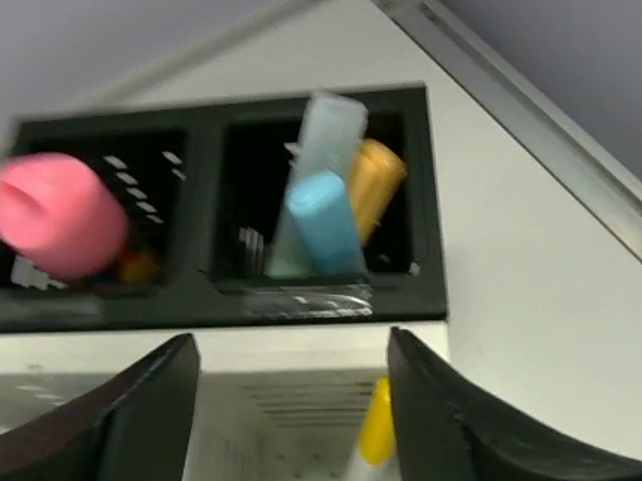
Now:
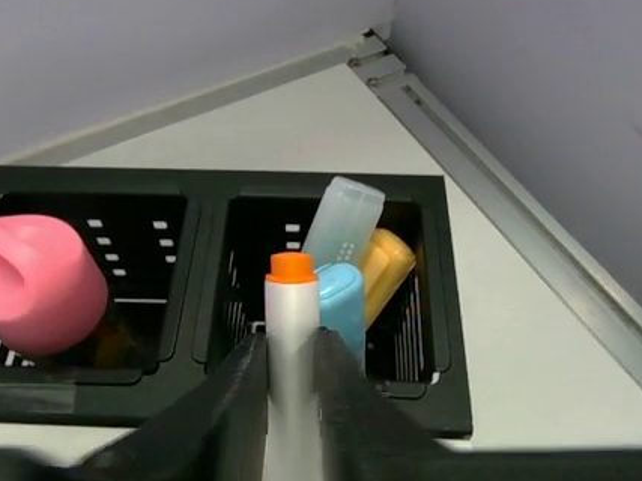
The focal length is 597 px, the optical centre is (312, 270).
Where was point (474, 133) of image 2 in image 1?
[493, 44]
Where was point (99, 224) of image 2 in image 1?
[118, 161]
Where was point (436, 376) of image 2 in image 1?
[415, 266]
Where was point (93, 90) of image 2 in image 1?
[116, 44]
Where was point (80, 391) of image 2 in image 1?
[106, 303]
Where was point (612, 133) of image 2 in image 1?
[625, 25]
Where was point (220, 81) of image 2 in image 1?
[236, 21]
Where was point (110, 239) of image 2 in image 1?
[129, 175]
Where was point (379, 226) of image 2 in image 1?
[366, 137]
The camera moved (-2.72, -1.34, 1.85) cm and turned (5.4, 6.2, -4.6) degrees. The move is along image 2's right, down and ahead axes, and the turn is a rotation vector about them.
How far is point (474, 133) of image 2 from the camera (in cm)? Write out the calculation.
Same point in image 1: (493, 44)
Lens distortion: small
With the camera's turn undone = (493, 44) rotated by (-5.4, -6.2, 4.6) degrees = (435, 123)
Disparity in x = 435 - 474 = -39 px
Pixels from centre = 435 - 312 = 123 px
Depth = (focal length * move right - pixels from centre * move ahead) / disparity = (597 * (-2.72) - 123 * 1.85) / (-39) = (-1623.84 - 227.55) / (-39) = -1851.39 / (-39) = 47.5 cm
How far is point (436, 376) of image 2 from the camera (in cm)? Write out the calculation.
Same point in image 1: (415, 266)
Lens distortion: small
With the camera's turn undone = (415, 266) rotated by (-5.4, -6.2, 4.6) degrees = (348, 328)
Disparity in x = 348 - 436 = -88 px
Pixels from centre = 348 - 312 = 36 px
Depth = (focal length * move right - pixels from centre * move ahead) / disparity = (597 * (-2.72) - 36 * 1.85) / (-88) = (-1623.84 - 66.6) / (-88) = -1690.44 / (-88) = 19.2 cm
